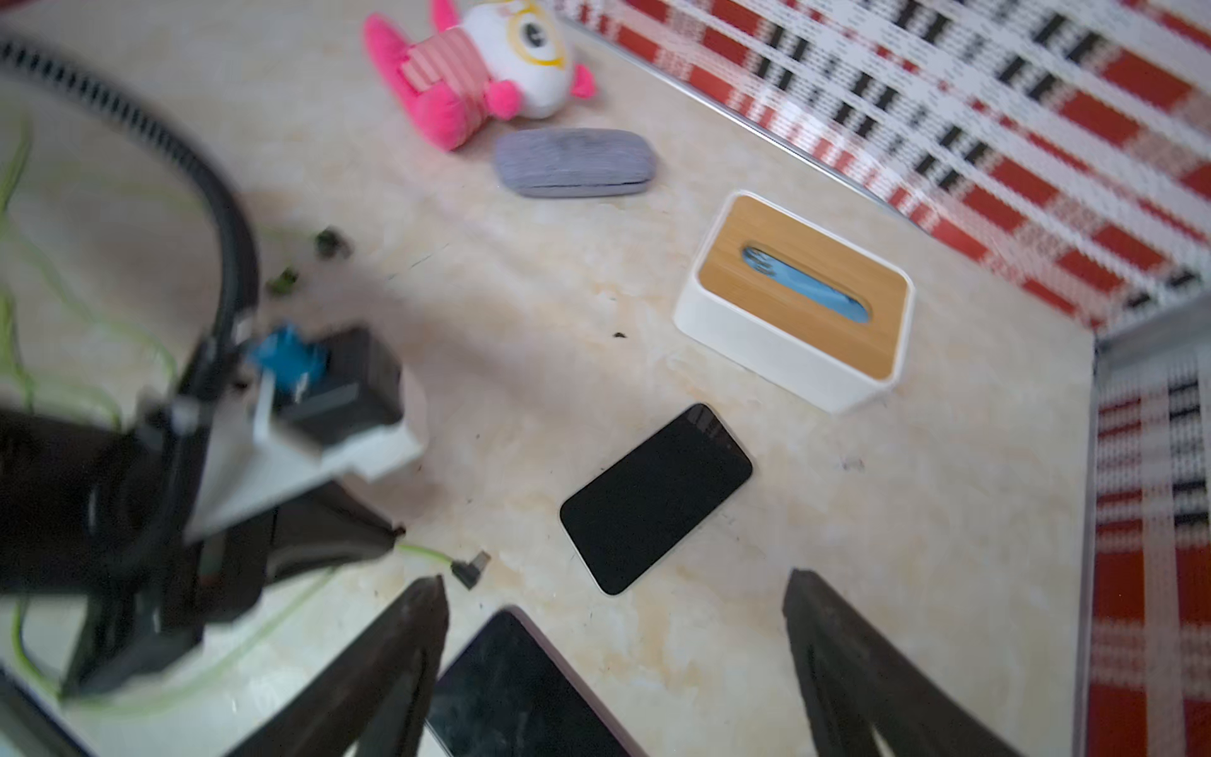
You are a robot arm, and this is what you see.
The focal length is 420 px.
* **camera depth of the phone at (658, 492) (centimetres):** 32.1
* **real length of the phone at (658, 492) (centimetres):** 14.7
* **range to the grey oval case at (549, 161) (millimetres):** 400
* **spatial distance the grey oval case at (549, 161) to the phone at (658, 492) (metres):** 0.296
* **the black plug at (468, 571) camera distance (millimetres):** 282
